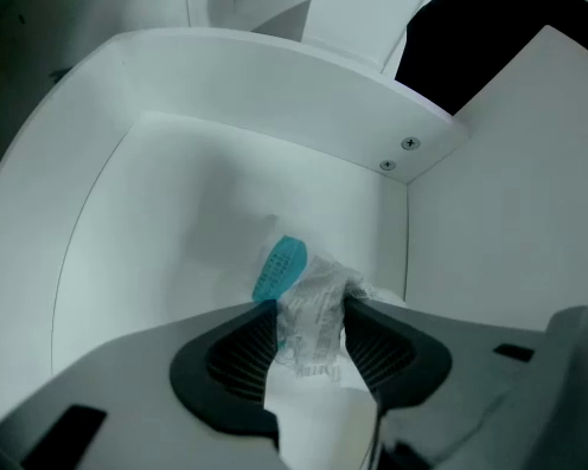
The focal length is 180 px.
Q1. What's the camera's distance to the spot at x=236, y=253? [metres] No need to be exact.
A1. 0.17 m.

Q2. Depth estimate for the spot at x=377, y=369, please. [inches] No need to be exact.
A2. 3 in.

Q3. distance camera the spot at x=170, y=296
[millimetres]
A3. 157 mm.

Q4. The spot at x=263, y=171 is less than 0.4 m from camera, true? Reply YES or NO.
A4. YES.

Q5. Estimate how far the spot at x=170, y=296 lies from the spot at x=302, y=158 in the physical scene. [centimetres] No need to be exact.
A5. 19 cm.

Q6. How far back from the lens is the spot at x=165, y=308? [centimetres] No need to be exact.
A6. 15 cm.

